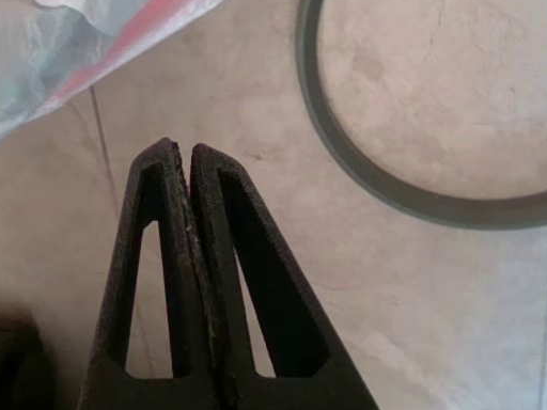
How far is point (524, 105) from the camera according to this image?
18.39 inches

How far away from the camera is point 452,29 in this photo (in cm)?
44.5

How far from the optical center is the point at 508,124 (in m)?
0.473

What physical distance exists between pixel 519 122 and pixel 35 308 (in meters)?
0.383

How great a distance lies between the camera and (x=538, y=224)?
1.592ft

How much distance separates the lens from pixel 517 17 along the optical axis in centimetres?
44.1

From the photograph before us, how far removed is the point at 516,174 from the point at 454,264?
0.076 meters

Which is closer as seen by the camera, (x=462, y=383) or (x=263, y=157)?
(x=263, y=157)

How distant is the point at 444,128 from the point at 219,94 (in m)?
0.147

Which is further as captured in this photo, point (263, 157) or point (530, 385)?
point (530, 385)

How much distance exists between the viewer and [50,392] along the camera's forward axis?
1.809 ft

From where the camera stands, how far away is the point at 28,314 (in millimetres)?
551

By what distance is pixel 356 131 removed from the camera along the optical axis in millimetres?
476

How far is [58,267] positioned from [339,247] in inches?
8.58

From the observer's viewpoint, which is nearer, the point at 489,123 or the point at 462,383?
the point at 489,123

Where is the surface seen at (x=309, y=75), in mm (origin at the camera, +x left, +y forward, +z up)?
(-20, 450, 83)

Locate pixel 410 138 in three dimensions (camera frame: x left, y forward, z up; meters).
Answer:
(-0.086, 0.478, 0.044)
